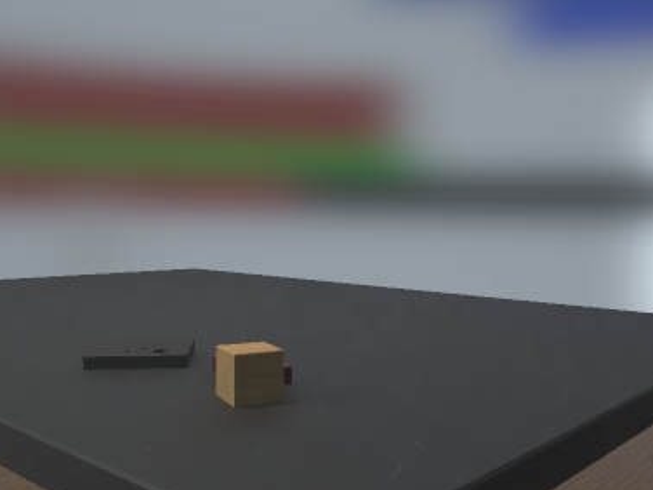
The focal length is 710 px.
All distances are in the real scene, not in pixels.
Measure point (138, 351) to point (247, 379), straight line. about 15.9 cm
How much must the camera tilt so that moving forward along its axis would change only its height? about 88 deg
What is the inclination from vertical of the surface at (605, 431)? about 0 deg
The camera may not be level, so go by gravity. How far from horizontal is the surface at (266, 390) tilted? about 90 deg
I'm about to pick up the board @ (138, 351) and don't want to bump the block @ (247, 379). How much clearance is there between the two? about 9.2 cm
